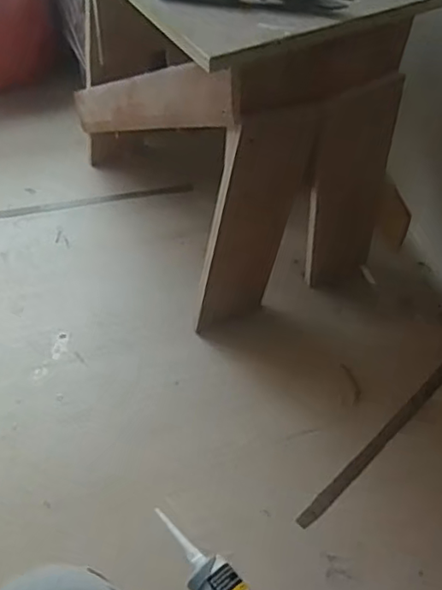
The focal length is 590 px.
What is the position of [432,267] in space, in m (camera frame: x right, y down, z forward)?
(0.424, -0.054, 1.215)

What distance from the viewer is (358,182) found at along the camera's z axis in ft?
3.277

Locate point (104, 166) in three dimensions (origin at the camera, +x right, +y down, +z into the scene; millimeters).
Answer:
(-279, -305, 1403)

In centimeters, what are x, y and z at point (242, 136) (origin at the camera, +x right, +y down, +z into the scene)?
(2.8, -21.5, 81.8)

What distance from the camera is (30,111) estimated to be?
5.116ft

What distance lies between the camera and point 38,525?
2.777ft

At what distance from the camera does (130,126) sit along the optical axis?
1.095 m

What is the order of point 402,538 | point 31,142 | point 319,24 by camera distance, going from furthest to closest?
point 31,142 > point 402,538 > point 319,24

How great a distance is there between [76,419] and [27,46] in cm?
107.9

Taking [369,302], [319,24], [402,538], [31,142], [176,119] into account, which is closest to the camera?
[319,24]

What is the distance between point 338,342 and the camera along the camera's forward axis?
3.510 ft

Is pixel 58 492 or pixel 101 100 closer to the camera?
pixel 58 492

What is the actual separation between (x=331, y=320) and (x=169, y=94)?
0.489 metres

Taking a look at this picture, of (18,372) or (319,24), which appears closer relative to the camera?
(319,24)

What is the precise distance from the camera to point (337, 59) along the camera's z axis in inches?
30.78

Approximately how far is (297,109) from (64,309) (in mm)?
575

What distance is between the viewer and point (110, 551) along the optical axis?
2.768ft

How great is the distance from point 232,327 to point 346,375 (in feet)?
0.723

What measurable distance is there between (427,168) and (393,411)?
46.7 cm

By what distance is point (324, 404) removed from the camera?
0.989 m

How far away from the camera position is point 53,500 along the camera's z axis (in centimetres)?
87.4

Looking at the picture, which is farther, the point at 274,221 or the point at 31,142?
the point at 31,142

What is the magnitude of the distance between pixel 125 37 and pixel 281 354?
0.697m
